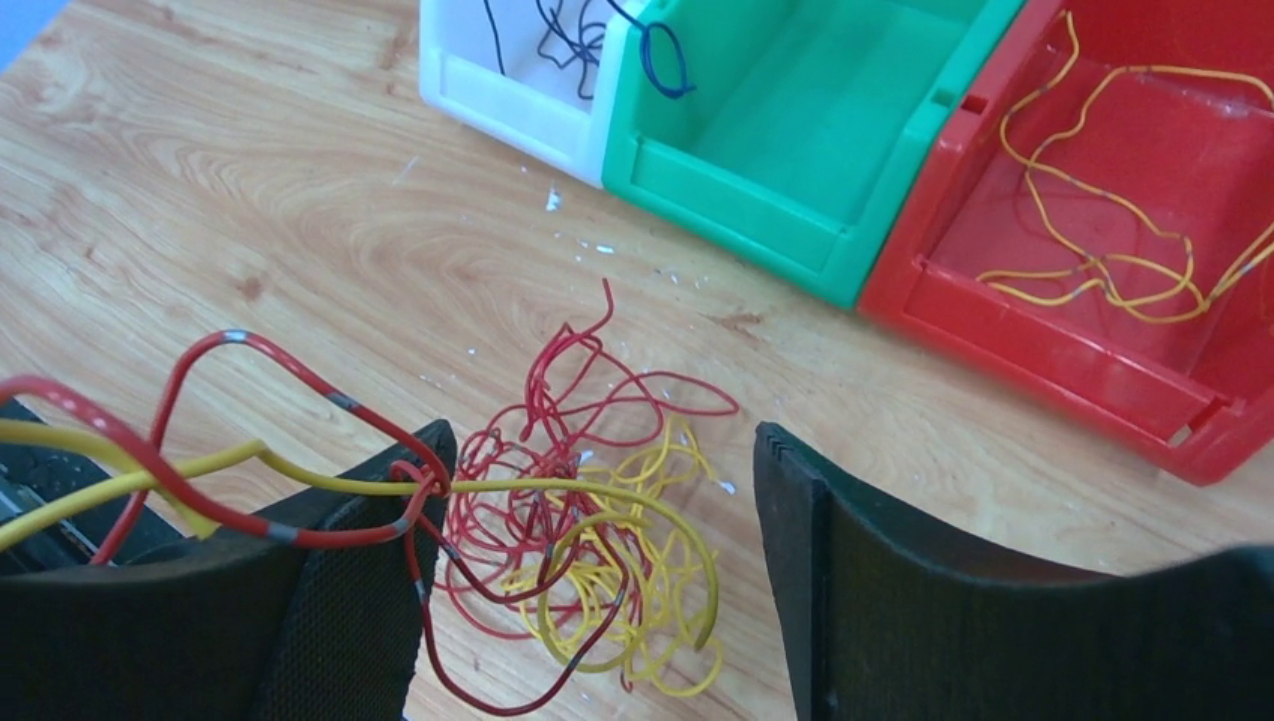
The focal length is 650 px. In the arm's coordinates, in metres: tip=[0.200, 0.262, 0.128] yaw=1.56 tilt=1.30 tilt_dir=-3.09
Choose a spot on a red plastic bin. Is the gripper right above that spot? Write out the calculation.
Red plastic bin: at (1165, 383)
Going straight down, the gripper lands at: (681, 525)
Offset right in the image ≈ 0.157 m
Offset up in the image ≈ 0.030 m
Image right, in the arm's axes = (cos(yaw), sin(yaw)) = (cos(1.56), sin(1.56)) = (0.011, 1.000)
Image up, in the arm's axes = (-sin(yaw), cos(yaw)) = (-1.000, 0.011)
Move = offset right × image right + offset up × image up = 0.157 × (0.011, 1.000) + 0.030 × (-1.000, 0.011) = (-0.028, 0.157) m
Goal = tip + move = (0.200, 0.262) + (-0.028, 0.157) = (0.172, 0.419) m
Distance to move = √((-0.028)² + 0.157²) = 0.159 m
Lined up (within 0.02 m)? 0.159 ≥ 0.02, so no
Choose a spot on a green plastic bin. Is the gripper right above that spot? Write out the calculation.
Green plastic bin: at (771, 161)
Going straight down, the gripper lands at: (681, 525)
Offset right in the image ≈ 0.049 m
Offset up in the image ≈ 0.164 m
Image right, in the arm's axes = (cos(yaw), sin(yaw)) = (cos(1.56), sin(1.56)) = (0.011, 1.000)
Image up, in the arm's axes = (-sin(yaw), cos(yaw)) = (-1.000, 0.011)
Move = offset right × image right + offset up × image up = 0.049 × (0.011, 1.000) + 0.164 × (-1.000, 0.011) = (-0.163, 0.051) m
Goal = tip + move = (0.200, 0.262) + (-0.163, 0.051) = (0.037, 0.313) m
Distance to move = √((-0.163)² + 0.051²) = 0.171 m
Lined up (within 0.02 m)? 0.171 ≥ 0.02, so no
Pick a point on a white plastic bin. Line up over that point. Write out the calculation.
White plastic bin: at (523, 105)
Going straight down, the gripper lands at: (681, 525)
Offset right in the image ≈ -0.060 m
Offset up in the image ≈ 0.183 m
Image right, in the arm's axes = (cos(yaw), sin(yaw)) = (cos(1.56), sin(1.56)) = (0.011, 1.000)
Image up, in the arm's axes = (-sin(yaw), cos(yaw)) = (-1.000, 0.011)
Move = offset right × image right + offset up × image up = -0.060 × (0.011, 1.000) + 0.183 × (-1.000, 0.011) = (-0.184, -0.058) m
Goal = tip + move = (0.200, 0.262) + (-0.184, -0.058) = (0.016, 0.204) m
Distance to move = √((-0.184)² + (-0.058)²) = 0.193 m
Lined up to begin with (within 0.02 m)? 0.193 ≥ 0.02, so no
